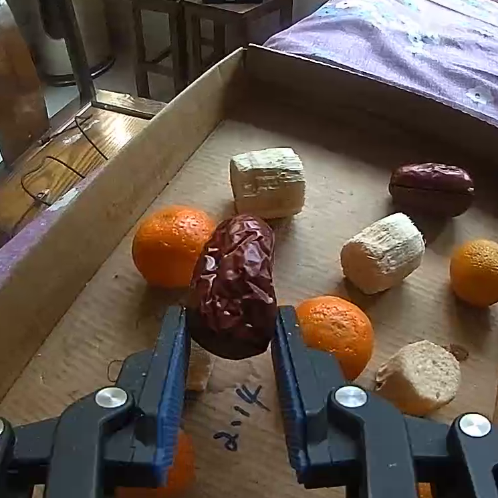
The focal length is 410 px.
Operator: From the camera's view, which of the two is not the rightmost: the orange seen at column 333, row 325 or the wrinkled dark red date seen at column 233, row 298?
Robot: The wrinkled dark red date
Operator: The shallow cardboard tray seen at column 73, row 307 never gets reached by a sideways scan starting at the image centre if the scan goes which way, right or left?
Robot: Right
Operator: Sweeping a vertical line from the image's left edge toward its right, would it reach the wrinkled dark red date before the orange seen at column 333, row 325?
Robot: Yes
